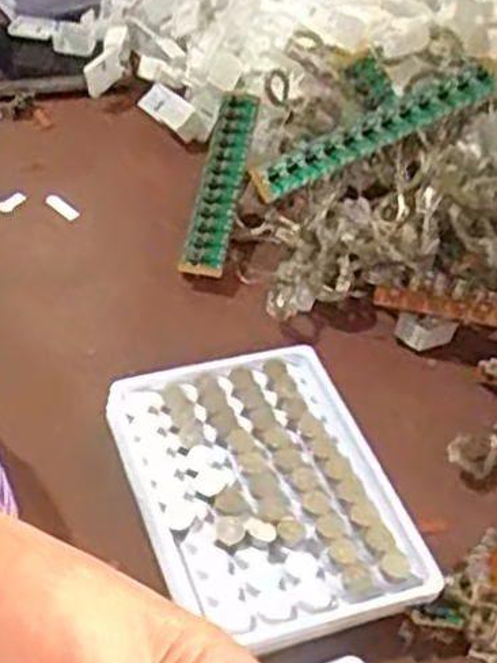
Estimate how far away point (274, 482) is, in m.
0.354
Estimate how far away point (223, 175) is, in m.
0.475
